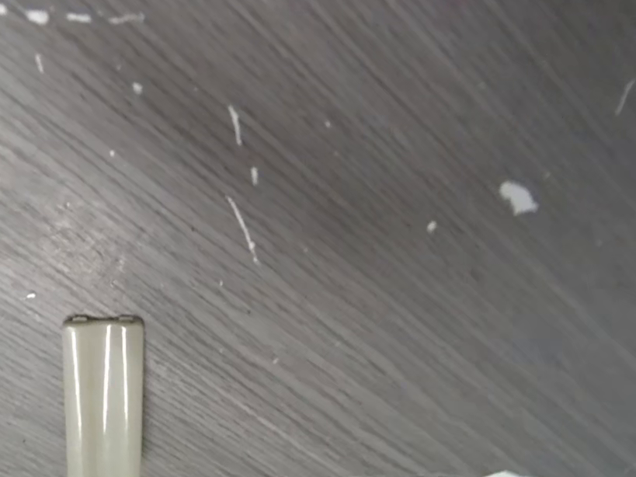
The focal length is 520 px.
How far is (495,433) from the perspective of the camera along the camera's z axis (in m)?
0.208

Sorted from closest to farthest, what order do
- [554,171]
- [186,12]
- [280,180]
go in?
[186,12] → [280,180] → [554,171]

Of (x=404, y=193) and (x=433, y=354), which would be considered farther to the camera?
(x=433, y=354)

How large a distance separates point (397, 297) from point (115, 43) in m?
0.105

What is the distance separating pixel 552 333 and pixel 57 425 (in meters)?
0.157

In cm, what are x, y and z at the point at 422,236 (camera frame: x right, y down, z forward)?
(2.6, 0.0, 16.3)

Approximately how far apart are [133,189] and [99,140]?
0.049 ft

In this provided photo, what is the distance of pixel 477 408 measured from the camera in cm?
20.0

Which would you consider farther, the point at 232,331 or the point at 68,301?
the point at 232,331

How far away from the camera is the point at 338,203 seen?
0.493 feet

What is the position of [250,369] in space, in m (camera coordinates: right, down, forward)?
(-0.021, 0.039, 0.165)

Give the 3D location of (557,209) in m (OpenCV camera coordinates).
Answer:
(0.060, -0.007, 0.173)

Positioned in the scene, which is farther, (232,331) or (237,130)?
(232,331)

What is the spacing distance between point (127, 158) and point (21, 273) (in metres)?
0.043

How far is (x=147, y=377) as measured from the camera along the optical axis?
0.505ft

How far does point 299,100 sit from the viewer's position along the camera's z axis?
135 millimetres

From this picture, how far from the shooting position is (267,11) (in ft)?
0.405

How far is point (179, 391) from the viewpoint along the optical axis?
160 mm

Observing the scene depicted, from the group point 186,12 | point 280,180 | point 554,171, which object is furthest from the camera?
point 554,171

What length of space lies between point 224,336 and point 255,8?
8.5 cm

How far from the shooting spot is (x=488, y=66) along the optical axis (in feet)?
0.486

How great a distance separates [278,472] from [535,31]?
14.1 centimetres

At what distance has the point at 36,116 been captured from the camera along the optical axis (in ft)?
0.369
